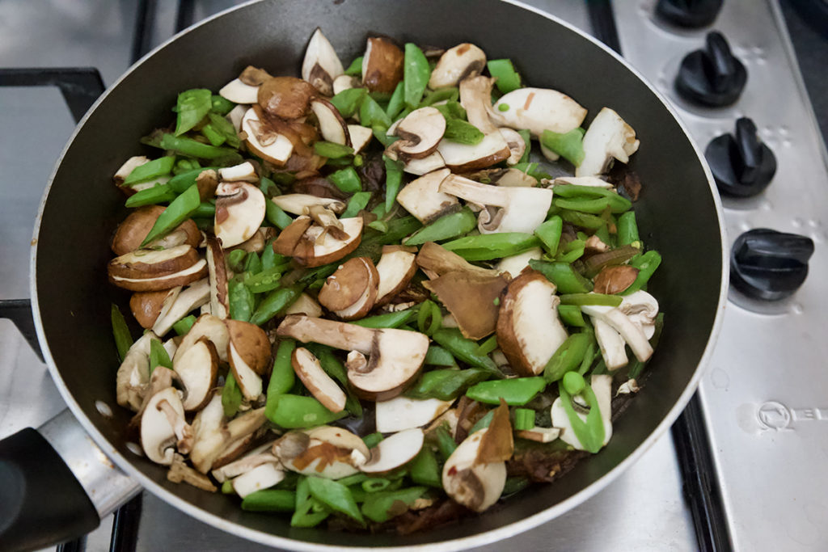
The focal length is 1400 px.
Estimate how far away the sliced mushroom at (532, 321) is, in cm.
64.1
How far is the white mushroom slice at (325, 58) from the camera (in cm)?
72.7
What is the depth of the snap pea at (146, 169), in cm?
68.0
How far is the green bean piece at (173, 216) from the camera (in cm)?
66.6
